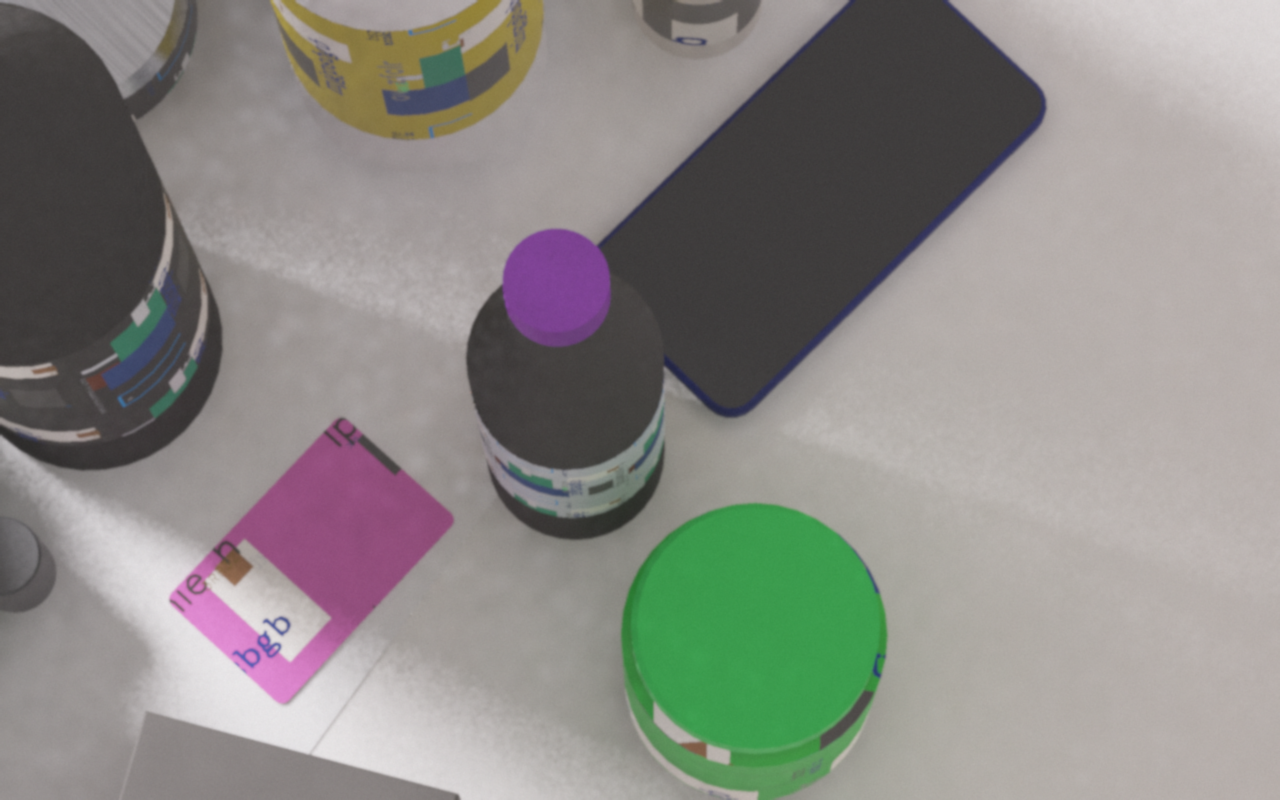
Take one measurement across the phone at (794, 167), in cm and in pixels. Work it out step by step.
True size ≈ 7.7 cm
Edge pixels: (737, 109), (894, 270)
Apparent size = √((894 - 737)² + (270 - 109)²) = 225 px
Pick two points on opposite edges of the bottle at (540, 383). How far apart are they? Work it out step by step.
True size ≈ 5.9 cm
Edge pixels: (469, 383), (664, 383)
Apparent size = 664 - 469 = 195 px
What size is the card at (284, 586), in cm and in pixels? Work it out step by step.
True size ≈ 8.6 cm
Edge pixels: (223, 653), (398, 466)
Apparent size = √((398 - 223)² + (653 - 466)²) = 256 px
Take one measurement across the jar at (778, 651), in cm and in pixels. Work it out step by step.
True size ≈ 8.1 cm
Edge pixels: (622, 651), (886, 651)
Apparent size = 886 - 622 = 264 px
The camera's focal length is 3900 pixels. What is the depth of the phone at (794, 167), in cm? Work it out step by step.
Distance from the camera = focal length · true size / apparent size = 3900 · 7.7 / 225 = 133.5 cm
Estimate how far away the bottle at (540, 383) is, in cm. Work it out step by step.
Distance from the camera = focal length · true size / apparent size = 3900 · 5.9 / 195 = 118.0 cm
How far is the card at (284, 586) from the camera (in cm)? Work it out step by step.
Distance from the camera = focal length · true size / apparent size = 3900 · 8.6 / 256 = 131.0 cm
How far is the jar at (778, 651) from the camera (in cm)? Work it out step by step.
Distance from the camera = focal length · true size / apparent size = 3900 · 8.1 / 264 = 119.7 cm
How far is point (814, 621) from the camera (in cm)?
118.6
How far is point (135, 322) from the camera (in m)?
1.178
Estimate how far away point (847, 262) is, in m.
1.318
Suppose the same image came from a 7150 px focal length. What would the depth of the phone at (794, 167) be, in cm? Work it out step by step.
Distance from the camera = focal length · true size / apparent size = 7150 · 7.7 / 225 = 244.7 cm
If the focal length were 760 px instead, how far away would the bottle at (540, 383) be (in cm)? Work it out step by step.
Distance from the camera = focal length · true size / apparent size = 760 · 5.9 / 195 = 23.0 cm
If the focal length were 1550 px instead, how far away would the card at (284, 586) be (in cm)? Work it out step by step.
Distance from the camera = focal length · true size / apparent size = 1550 · 8.6 / 256 = 52.1 cm
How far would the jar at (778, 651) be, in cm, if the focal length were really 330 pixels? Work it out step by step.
Distance from the camera = focal length · true size / apparent size = 330 · 8.1 / 264 = 10.1 cm
